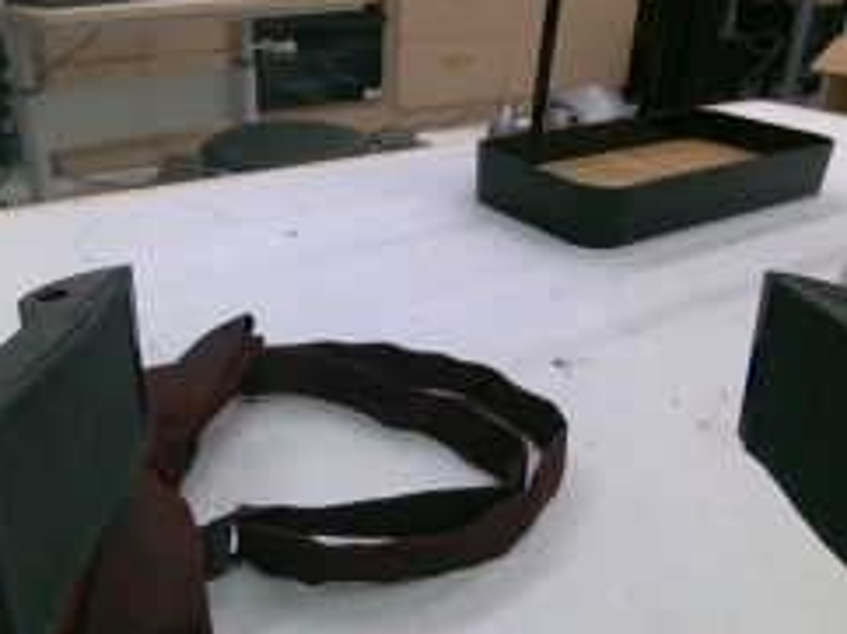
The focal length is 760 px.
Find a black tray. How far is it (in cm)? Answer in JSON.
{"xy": [596, 215], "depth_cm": 35.1}
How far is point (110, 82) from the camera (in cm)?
182.7
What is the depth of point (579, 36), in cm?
296.2
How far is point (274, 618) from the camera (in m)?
0.162
